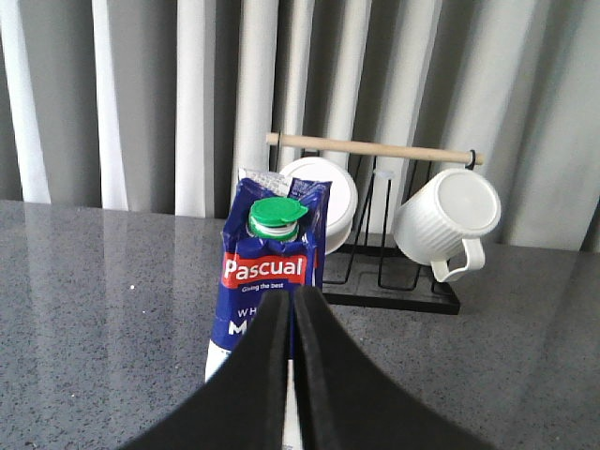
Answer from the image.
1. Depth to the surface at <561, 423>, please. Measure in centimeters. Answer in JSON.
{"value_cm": 39.3}
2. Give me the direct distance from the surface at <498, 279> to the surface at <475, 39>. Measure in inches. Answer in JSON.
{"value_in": 12.6}
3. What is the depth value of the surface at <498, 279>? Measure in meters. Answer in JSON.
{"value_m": 0.611}
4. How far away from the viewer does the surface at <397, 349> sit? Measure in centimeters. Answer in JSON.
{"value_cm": 46.3}
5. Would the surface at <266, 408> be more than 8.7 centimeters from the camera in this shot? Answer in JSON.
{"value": false}
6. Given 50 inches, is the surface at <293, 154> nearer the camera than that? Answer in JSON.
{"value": true}
